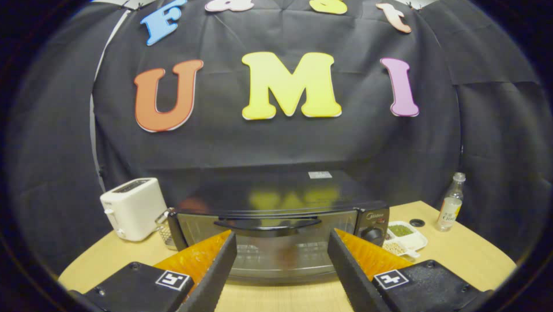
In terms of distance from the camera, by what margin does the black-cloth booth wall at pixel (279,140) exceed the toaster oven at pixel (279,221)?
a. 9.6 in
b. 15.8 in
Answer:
b
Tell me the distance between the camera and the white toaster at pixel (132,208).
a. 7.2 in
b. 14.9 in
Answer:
b
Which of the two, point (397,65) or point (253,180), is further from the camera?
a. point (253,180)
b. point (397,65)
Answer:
b
